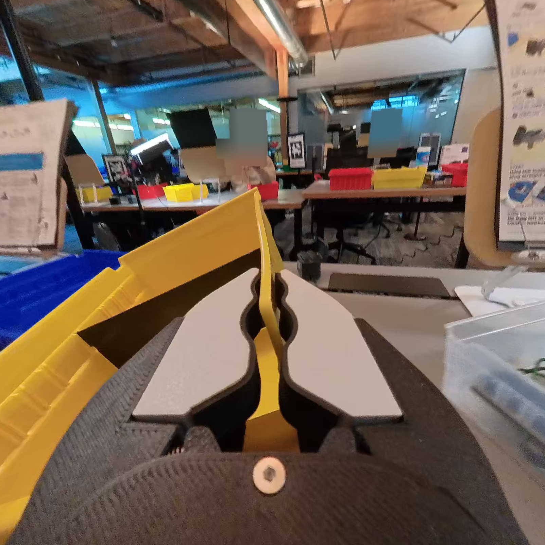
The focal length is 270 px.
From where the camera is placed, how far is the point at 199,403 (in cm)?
6.5

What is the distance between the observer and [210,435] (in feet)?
0.188

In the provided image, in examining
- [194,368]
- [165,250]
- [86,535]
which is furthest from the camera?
[165,250]

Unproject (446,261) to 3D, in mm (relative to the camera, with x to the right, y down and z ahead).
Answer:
(1657, -87, 2611)

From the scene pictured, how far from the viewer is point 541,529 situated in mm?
212

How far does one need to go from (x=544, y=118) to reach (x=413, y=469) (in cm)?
56.8

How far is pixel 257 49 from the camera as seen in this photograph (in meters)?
5.052

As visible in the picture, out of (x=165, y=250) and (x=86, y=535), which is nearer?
(x=86, y=535)

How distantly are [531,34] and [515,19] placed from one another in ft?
0.121

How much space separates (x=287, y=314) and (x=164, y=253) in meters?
0.294

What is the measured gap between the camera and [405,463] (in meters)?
0.053

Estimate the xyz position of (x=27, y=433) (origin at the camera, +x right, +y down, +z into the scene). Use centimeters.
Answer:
(-16.4, 10.9, 17.8)

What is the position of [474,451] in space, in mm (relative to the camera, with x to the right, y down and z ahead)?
(42, 38, 55)

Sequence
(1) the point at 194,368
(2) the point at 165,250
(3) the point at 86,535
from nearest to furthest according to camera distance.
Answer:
(3) the point at 86,535 < (1) the point at 194,368 < (2) the point at 165,250

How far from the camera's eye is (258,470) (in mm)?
49

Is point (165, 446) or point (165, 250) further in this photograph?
point (165, 250)

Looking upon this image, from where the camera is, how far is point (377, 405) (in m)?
0.064

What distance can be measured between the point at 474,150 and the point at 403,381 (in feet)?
1.632

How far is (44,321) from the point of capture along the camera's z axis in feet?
0.732

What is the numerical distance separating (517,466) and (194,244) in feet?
1.377

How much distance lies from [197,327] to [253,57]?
19.828 ft

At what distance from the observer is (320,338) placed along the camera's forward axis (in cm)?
8.5
